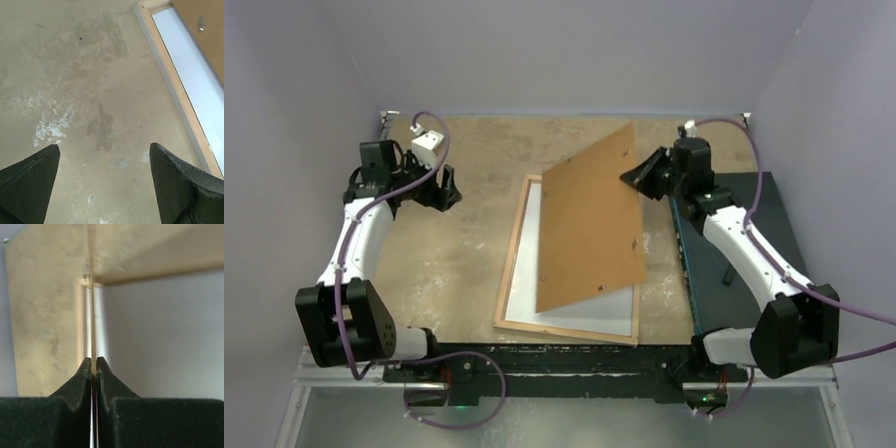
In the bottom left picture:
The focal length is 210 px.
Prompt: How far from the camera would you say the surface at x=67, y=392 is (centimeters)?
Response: 8.1 centimeters

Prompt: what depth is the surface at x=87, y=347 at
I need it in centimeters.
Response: 45.9 centimeters

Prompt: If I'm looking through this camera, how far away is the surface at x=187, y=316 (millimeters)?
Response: 313 millimeters

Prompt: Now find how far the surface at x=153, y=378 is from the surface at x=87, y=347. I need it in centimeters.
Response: 16.8 centimeters

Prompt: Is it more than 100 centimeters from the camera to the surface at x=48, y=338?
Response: no

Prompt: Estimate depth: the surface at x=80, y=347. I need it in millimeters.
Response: 480 millimeters

